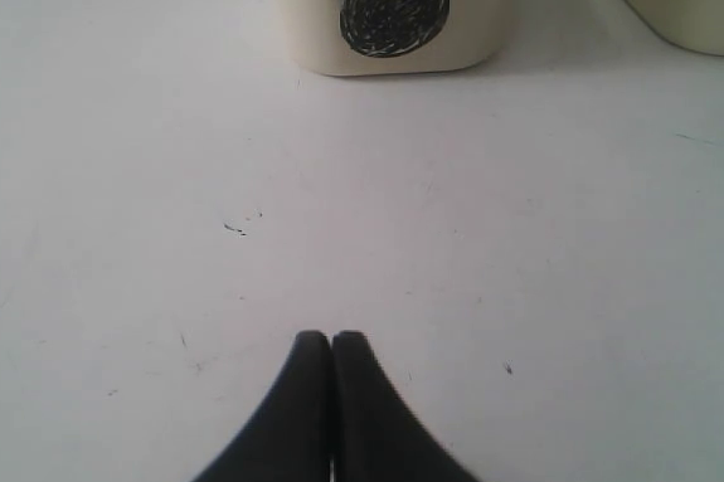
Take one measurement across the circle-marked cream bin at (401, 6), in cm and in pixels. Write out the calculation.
Real span ≈ 15.5 cm
Edge pixels: (280, 6), (515, 6)
Apparent span = 515 - 280 = 235 px
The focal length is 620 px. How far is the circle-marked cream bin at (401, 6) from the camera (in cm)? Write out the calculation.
Distance = focal length * real span / apparent span = 620 * 15.5 / 235 = 40.9 cm
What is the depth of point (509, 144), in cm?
36.9
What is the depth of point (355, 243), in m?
0.313
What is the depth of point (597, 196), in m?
0.332
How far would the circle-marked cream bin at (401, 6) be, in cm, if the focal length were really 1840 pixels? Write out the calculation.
Distance = focal length * real span / apparent span = 1840 * 15.5 / 235 = 121.4 cm
